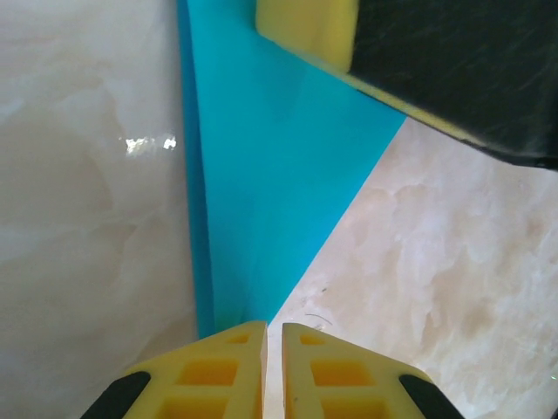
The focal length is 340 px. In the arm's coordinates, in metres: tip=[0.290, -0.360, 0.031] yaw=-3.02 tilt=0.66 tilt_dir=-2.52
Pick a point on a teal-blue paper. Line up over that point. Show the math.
Teal-blue paper: pixel (293, 140)
Going straight down, the gripper lands at: (250, 318)
Error right in the image ≈ 0.014 m
Error up in the image ≈ 0.054 m
Image right, in the arm's axes = (cos(yaw), sin(yaw)) = (cos(-3.02), sin(-3.02)) = (-0.993, -0.121)
Image up, in the arm's axes = (-sin(yaw), cos(yaw)) = (0.121, -0.993)
Move = error right × image right + error up × image up = 0.014 × (-0.993, -0.121) + 0.054 × (0.121, -0.993) = (-0.007, -0.055) m
New position = tip + move = (0.290, -0.360) + (-0.007, -0.055) = (0.283, -0.415) m
Distance to move = √((-0.007)² + (-0.055)²) = 0.055 m
Lined up before the move (within 0.02 m)? 0.055 ≥ 0.02, so no
